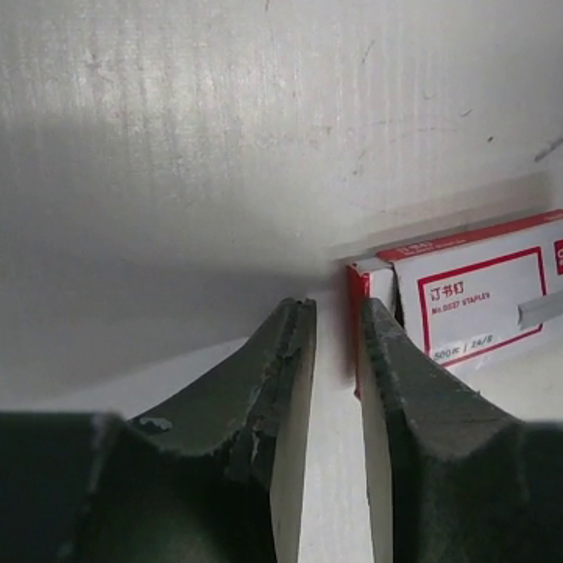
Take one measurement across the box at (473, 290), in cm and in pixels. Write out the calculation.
True size ~ 3.7 cm
Opposite edges: (460, 233), (490, 361)
Size in the image = sqrt((490 - 460)**2 + (361 - 233)**2) = 131 px
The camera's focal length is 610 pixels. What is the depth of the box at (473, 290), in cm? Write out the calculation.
Distance = focal length * true size / size in the image = 610 * 3.7 / 131 = 17.2 cm
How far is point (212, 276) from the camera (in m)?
0.139
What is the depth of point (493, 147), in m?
0.172
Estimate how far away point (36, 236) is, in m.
0.118
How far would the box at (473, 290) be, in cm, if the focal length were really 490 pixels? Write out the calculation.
Distance = focal length * true size / size in the image = 490 * 3.7 / 131 = 13.8 cm
